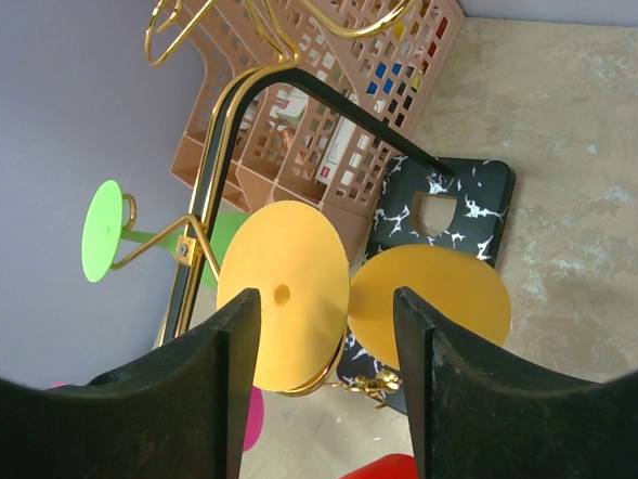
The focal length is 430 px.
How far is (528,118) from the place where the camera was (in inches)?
16.10

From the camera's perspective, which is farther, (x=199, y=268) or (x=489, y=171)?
(x=489, y=171)

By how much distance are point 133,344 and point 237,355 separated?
79.2 cm

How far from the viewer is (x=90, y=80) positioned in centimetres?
59.9

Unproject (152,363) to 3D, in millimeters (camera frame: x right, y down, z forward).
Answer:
(-32, 24, 83)

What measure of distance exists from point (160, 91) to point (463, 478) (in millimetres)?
704

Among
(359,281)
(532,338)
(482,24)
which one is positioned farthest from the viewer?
(482,24)

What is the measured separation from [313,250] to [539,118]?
0.342 m

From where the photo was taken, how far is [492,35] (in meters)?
0.448

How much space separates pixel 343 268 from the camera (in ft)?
0.499

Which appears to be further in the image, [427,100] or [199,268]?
[427,100]

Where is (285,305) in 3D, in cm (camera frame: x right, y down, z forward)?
(-1.3, 2.6, 16.9)

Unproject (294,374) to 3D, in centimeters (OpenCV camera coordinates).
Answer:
(-0.9, 5.0, 15.7)

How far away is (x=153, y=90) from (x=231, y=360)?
25.82 inches

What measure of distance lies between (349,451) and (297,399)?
0.095m

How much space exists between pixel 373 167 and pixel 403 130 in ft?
0.186

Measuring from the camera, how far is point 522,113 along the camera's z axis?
0.413 meters

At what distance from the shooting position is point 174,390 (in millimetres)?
69

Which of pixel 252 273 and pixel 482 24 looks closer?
pixel 252 273

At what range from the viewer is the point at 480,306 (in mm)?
243

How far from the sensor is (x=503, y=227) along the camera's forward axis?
15.72 inches

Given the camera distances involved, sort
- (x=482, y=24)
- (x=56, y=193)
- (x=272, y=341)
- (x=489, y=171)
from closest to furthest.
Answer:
(x=272, y=341) → (x=489, y=171) → (x=482, y=24) → (x=56, y=193)

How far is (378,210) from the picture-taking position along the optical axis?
48.1 centimetres
